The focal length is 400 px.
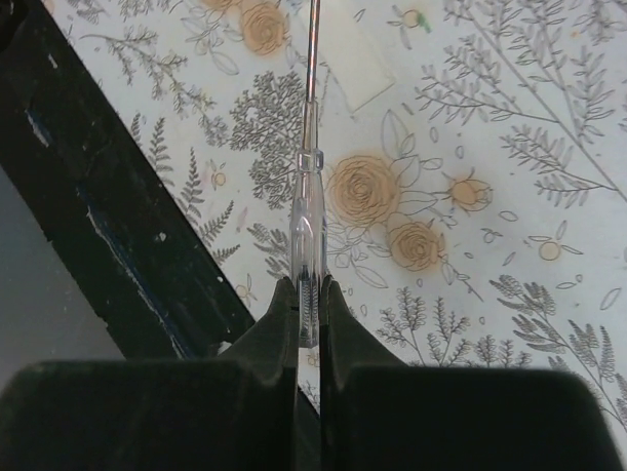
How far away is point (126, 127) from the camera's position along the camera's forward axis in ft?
0.888

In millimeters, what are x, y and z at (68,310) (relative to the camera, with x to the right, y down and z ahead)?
(-201, 61, 328)

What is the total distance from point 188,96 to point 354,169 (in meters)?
0.115

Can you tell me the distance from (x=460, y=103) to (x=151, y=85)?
189 millimetres

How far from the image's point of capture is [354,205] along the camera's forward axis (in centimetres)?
22.5

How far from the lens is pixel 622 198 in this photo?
179mm

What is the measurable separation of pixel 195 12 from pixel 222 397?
0.257 metres

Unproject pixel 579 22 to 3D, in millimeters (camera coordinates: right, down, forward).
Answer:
(115, -93, 172)

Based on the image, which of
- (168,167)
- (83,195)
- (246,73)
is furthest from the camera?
(83,195)

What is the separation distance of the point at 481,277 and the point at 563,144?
7.4 cm

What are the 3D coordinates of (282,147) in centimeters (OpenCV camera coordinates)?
(-1.8, -5.1, 23.3)

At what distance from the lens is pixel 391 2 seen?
198 mm

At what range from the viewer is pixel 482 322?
8.35 inches

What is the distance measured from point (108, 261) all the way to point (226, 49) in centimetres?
17.7

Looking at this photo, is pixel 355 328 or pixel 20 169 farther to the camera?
pixel 20 169

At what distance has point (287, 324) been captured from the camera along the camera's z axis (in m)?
0.098

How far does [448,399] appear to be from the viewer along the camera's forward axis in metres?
0.032

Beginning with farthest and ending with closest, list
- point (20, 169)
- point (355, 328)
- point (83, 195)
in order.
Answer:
point (20, 169) > point (83, 195) > point (355, 328)

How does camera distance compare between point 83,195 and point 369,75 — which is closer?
point 369,75

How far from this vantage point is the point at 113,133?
0.278 metres

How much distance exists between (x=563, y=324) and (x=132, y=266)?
10.83 inches

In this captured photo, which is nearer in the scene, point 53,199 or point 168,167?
point 168,167

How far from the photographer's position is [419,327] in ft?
0.739
